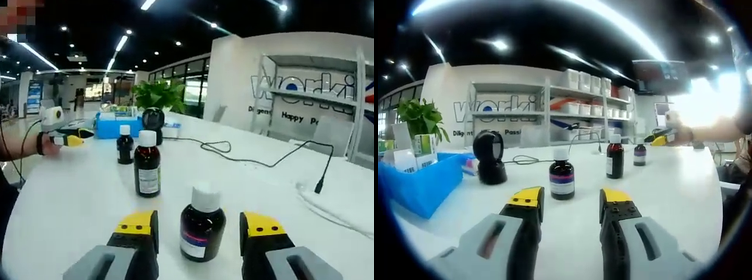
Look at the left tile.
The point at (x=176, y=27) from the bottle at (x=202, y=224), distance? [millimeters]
4089 millimeters
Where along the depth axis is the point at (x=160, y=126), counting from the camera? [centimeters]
56.9 centimeters
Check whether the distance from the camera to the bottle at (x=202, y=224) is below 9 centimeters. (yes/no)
no
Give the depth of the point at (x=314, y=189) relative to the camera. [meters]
0.277 meters
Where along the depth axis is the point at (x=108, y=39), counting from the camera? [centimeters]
354.5 centimeters
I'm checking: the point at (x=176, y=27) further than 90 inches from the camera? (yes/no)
yes
